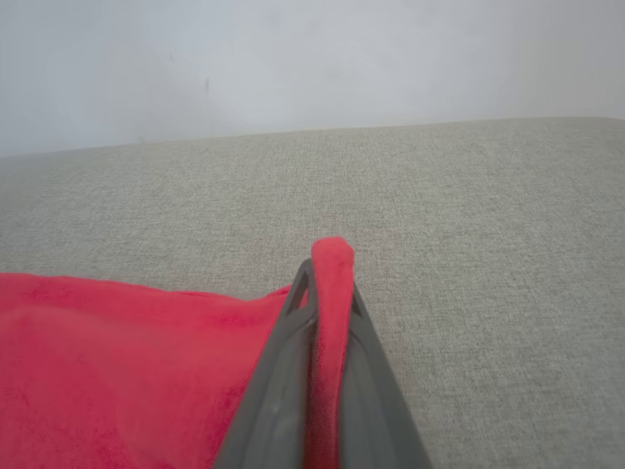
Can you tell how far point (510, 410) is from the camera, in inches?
roughly 4.1 in

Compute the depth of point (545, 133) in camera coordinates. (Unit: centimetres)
roughly 25.3 cm

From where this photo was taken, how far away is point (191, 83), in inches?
roughly 16.6 in

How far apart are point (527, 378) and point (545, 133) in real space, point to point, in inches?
roughly 9.0 in

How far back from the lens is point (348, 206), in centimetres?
roughly 19.4 cm

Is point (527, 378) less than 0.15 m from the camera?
yes

